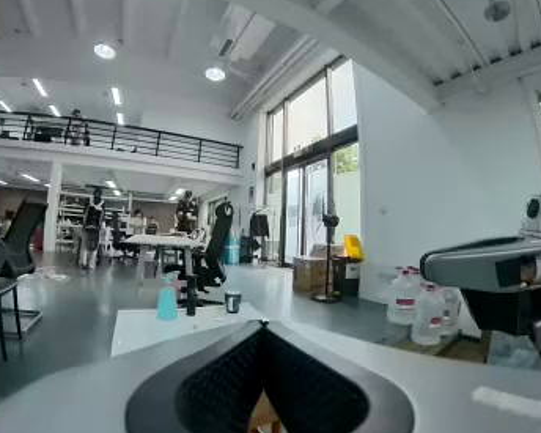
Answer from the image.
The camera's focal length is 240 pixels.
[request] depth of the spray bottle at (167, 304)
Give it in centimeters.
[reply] 86.6 cm
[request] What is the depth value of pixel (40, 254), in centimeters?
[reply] 392.1 cm
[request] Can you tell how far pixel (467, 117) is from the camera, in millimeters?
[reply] 2069 mm
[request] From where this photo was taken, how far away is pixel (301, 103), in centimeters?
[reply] 536.1 cm
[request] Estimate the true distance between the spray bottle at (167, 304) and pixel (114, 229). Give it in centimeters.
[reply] 478.5 cm
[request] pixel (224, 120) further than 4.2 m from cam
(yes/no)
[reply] yes
